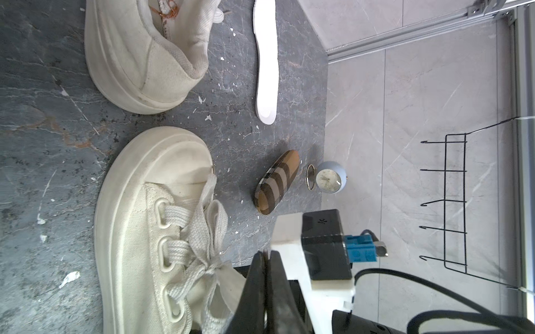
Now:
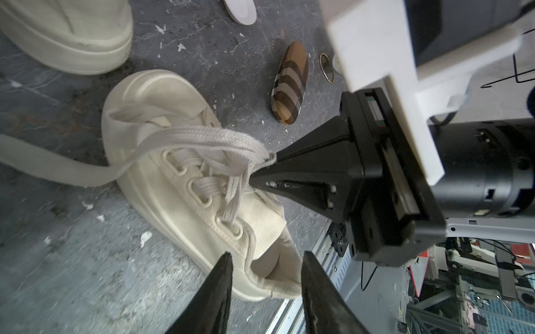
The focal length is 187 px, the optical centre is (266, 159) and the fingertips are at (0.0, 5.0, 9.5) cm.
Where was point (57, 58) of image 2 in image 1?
[113, 94]
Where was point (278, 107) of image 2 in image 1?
[260, 196]
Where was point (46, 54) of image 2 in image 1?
[107, 87]
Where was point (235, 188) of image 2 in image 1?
[198, 270]
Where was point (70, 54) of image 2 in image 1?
[125, 98]
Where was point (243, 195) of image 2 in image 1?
[200, 279]
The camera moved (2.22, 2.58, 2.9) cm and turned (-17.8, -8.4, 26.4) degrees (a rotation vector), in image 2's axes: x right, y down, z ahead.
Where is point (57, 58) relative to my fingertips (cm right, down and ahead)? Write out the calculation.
In image 1: (113, 94)
Lens distortion: small
With the camera's turn undone = (113, 94) rotated by (17.8, 8.4, -26.4) degrees = (117, 107)
Shift in x = 117 - 57 = 60 px
Pixels from centre = 117 - 266 = -149 px
Depth = (focal length * move right - pixels from centre * move ahead) / shift = (187 * 2.22 - (-149) * 2.9) / 60 = (415.14 - (-432.1)) / 60 = 847.24 / 60 = 14.1 cm
Right of the camera ~ -15.8 cm
Down from the camera ~ -7.2 cm
Offset = (right, down, depth) - fingertips = (-15.8, -7.2, 14.1) - (0.0, 5.0, 9.5) = (-15.8, -12.2, 4.6) cm
Would closing now pinch that exact spot? no
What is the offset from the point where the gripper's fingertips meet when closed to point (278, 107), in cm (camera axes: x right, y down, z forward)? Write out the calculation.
In image 1: (260, 196)
Lens distortion: small, but non-square pixels can throw off triangulation
Depth by eye ~ 29.7 cm
Right of the camera ~ 1.8 cm
Down from the camera ~ -7.7 cm
Offset = (right, down, depth) - fingertips = (1.8, -7.7, 29.7) - (0.0, 5.0, 9.5) = (1.8, -12.7, 20.2) cm
Would closing now pinch that exact spot? no
